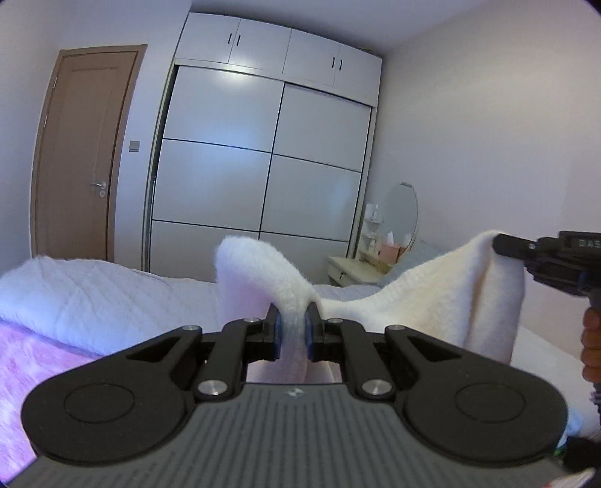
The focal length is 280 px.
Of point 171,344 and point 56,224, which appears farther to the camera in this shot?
point 56,224

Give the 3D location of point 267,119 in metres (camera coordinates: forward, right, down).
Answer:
(1.961, -0.208, -0.891)

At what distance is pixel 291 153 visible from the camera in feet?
6.809

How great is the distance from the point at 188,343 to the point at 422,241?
1668 mm

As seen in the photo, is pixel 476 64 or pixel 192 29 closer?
pixel 476 64

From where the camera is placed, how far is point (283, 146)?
204.5cm

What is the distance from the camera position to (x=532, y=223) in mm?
908

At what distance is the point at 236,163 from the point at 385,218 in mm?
1142

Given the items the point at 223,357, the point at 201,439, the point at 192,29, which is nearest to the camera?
the point at 201,439

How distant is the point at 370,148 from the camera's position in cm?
210.5

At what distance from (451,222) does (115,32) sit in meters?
2.734

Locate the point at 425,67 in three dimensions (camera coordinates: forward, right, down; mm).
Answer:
(1531, 900, -1194)

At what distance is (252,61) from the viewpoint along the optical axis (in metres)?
1.796

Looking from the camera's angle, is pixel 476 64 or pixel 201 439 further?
pixel 476 64

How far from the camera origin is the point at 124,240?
184.5 centimetres

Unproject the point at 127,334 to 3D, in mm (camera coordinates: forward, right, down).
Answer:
(769, -553, 315)

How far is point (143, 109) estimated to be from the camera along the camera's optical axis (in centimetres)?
166.1

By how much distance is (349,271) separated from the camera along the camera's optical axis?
1.860 metres

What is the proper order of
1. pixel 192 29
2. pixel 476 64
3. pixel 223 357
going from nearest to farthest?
1. pixel 223 357
2. pixel 476 64
3. pixel 192 29

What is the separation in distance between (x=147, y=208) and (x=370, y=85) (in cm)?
204.5

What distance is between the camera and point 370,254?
202.1 cm

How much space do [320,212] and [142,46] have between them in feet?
6.503

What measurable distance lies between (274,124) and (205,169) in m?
0.611
